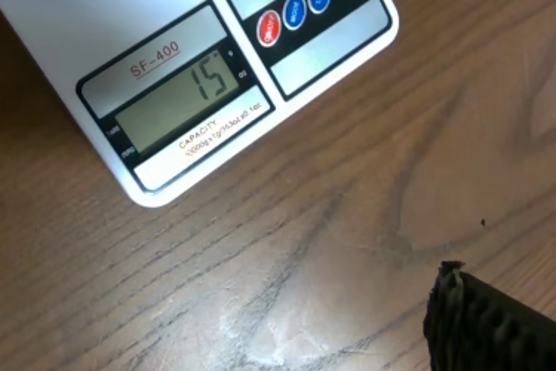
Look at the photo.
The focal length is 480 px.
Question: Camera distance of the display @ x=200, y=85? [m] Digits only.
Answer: 0.204

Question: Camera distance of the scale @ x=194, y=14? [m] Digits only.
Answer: 0.200

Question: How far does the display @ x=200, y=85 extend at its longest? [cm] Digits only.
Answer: 5.1

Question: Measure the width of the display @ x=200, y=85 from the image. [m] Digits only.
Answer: 0.019

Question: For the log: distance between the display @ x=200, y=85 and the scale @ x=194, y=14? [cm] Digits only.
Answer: 3.0

